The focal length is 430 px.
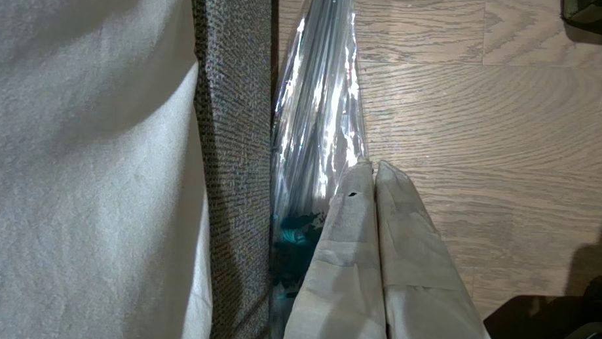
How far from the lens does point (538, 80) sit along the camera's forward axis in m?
0.528

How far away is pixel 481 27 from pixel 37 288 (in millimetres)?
560

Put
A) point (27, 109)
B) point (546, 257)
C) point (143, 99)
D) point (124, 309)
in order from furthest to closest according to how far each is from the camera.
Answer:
point (546, 257), point (143, 99), point (124, 309), point (27, 109)

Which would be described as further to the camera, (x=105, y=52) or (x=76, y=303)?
(x=105, y=52)

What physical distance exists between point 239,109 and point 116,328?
0.669 feet

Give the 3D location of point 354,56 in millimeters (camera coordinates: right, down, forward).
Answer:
(68, -141, 537)

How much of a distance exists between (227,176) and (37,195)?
171 mm

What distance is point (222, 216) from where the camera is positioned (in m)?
0.275

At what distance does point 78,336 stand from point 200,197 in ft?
0.369

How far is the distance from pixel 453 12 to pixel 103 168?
0.512 m

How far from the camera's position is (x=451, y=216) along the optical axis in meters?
0.541

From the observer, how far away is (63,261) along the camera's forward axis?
0.120 meters

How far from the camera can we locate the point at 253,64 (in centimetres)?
36.1

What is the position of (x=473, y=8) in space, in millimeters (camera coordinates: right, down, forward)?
(221, -204, 536)

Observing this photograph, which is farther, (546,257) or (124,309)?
(546,257)

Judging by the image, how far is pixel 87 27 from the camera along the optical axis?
0.446ft

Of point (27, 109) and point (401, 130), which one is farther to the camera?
point (401, 130)

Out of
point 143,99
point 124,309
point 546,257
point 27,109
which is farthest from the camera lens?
point 546,257

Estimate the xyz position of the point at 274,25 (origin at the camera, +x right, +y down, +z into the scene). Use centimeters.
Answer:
(-3.3, -18.7, 56.9)

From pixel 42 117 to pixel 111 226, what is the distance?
41 millimetres

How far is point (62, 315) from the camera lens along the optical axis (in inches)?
4.57

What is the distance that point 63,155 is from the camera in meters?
0.128

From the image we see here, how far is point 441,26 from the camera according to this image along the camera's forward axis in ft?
1.776
